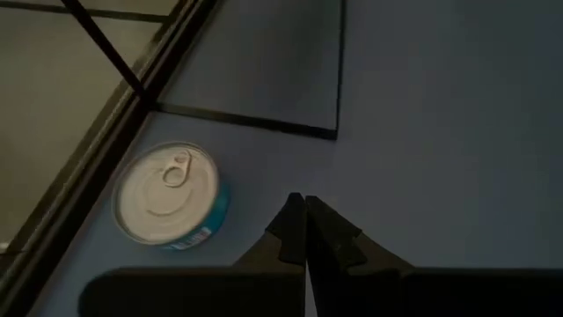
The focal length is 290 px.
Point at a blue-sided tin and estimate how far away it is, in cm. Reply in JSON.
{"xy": [171, 194], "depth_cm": 22.3}
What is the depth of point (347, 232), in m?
0.076
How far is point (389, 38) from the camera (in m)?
0.307
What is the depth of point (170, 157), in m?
0.241
